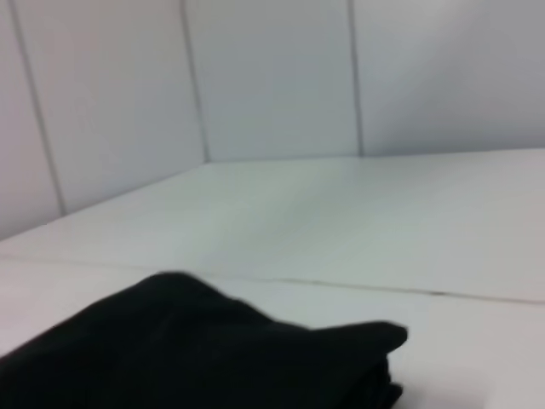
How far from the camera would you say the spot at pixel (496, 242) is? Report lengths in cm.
51.1 cm

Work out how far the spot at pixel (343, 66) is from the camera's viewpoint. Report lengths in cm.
101.1 cm

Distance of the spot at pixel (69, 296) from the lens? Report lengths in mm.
544 mm

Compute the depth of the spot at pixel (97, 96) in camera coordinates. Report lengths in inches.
38.8 in

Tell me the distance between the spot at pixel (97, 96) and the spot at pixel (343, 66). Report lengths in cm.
47.6 cm

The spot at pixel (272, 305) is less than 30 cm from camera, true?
No

